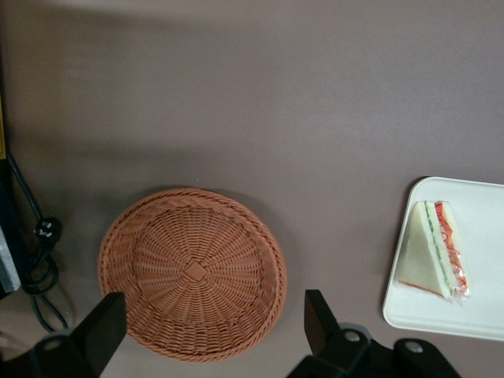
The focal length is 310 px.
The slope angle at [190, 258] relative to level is 3°.
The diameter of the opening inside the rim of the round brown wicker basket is 27.3 cm.
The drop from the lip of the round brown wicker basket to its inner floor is 4.4 cm.
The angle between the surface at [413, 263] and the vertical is 5°.
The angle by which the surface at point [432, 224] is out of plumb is 41°.
